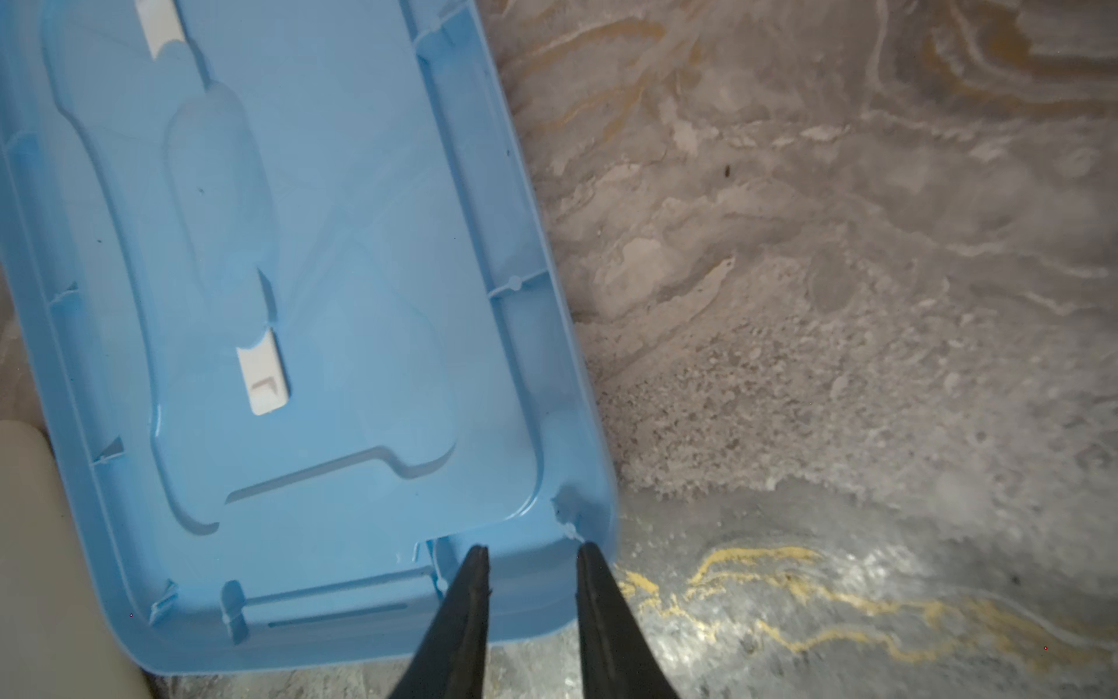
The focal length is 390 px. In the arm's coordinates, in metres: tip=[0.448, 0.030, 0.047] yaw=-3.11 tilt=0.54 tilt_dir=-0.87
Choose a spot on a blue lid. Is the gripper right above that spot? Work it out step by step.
Blue lid: at (297, 321)
Where the gripper would land: (556, 516)
Offset right in the picture ≈ -0.097 m
Offset up in the picture ≈ 0.055 m
Picture right, in the arm's axes = (cos(yaw), sin(yaw)) = (cos(-3.11), sin(-3.11)) = (-1.000, -0.032)
Picture up, in the arm's axes = (-sin(yaw), cos(yaw)) = (0.032, -1.000)
Move = offset right · picture right + offset up · picture up = -0.097 · (-1.000, -0.032) + 0.055 · (0.032, -1.000) = (0.099, -0.052) m
Goal = tip + move = (0.448, 0.030) + (0.099, -0.052) = (0.547, -0.022) m
Distance to move = √(0.099² + (-0.052)²) = 0.112 m
Lined up (within 0.02 m)? 0.112 ≥ 0.02, so no
